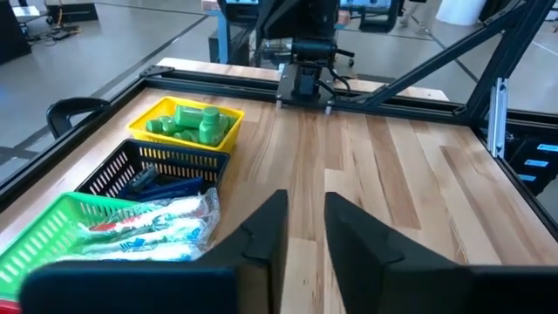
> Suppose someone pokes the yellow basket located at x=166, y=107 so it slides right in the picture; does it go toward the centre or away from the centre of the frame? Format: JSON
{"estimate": "toward the centre"}
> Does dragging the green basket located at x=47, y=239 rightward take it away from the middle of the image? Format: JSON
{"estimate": "no"}
